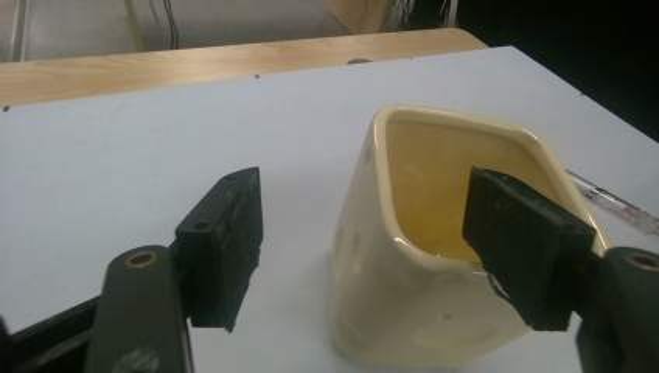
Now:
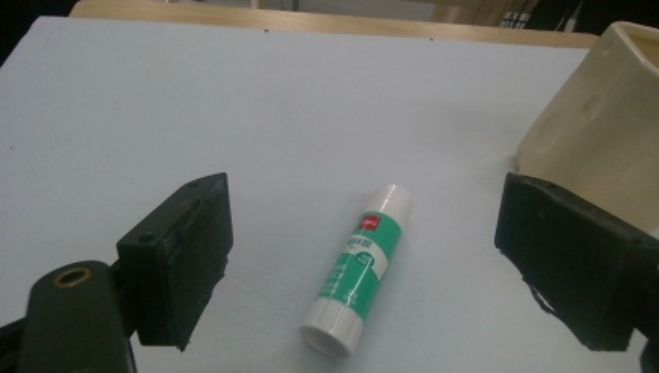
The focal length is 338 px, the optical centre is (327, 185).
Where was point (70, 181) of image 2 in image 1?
out of view
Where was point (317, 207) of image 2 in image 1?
out of view
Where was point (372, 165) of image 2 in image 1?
hidden
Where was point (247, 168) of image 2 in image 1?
out of view
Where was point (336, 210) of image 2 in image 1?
out of view
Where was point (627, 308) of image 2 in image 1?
on the gripper
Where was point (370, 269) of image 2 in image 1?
out of view
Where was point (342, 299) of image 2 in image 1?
out of view
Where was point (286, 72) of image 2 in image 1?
[19, 180]
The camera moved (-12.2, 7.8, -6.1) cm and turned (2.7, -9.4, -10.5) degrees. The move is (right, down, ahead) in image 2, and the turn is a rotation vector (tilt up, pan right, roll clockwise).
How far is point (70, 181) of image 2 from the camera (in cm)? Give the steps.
In image 1: out of view, so can't triangulate
Depth by eye ≈ 19.1 cm
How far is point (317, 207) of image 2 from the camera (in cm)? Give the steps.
In image 1: out of view, so can't triangulate
Depth by eye ≈ 20.9 cm
